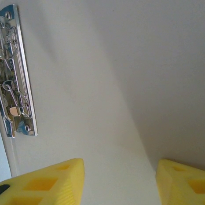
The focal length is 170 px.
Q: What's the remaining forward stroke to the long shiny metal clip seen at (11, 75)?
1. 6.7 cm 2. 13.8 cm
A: 1
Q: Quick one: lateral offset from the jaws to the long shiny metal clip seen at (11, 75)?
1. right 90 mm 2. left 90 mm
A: 2
